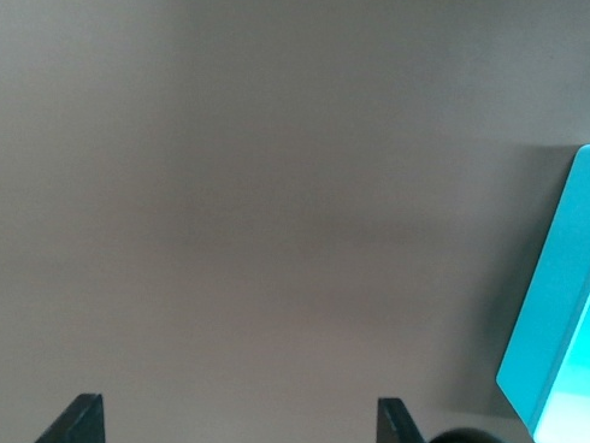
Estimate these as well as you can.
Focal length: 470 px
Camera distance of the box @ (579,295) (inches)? About 18.3 in.
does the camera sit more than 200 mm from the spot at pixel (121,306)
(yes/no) Yes.
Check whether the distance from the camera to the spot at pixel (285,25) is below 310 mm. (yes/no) No.
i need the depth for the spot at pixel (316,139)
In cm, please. About 49.0 cm.
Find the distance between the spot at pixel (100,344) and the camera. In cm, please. About 52.2 cm.
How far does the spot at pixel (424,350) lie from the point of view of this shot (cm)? About 56.2 cm.
